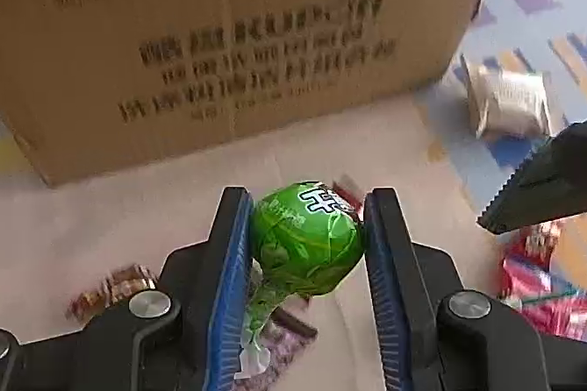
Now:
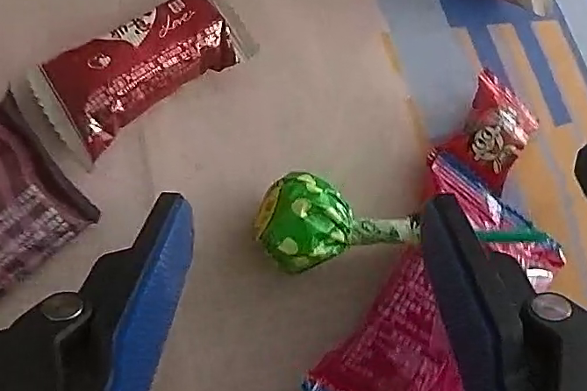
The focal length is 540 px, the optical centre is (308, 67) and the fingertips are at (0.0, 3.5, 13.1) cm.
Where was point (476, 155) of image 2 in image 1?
[528, 252]
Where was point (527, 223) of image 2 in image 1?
[569, 285]
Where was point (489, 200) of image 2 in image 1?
[541, 276]
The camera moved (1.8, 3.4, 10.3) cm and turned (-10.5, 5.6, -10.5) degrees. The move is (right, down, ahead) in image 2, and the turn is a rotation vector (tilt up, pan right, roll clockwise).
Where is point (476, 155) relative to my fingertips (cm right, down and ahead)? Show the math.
In image 1: (528, 252)
Lens distortion: too large to triangulate
Depth ≈ 15.9 cm
Right of the camera ≈ 5.2 cm
Down from the camera ≈ 2.7 cm
Offset = (right, down, depth) − fingertips = (5.2, 2.7, 15.9) − (0.0, 3.5, 13.1) = (5.2, -0.8, 2.8) cm
Between the fingers? no
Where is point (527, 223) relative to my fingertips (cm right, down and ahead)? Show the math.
In image 1: (569, 285)
Lens distortion: too large to triangulate
Depth ≈ 15.8 cm
Right of the camera ≈ 7.0 cm
Down from the camera ≈ 5.0 cm
Offset = (right, down, depth) − fingertips = (7.0, 5.0, 15.8) − (0.0, 3.5, 13.1) = (7.0, 1.5, 2.7) cm
Between the fingers? no
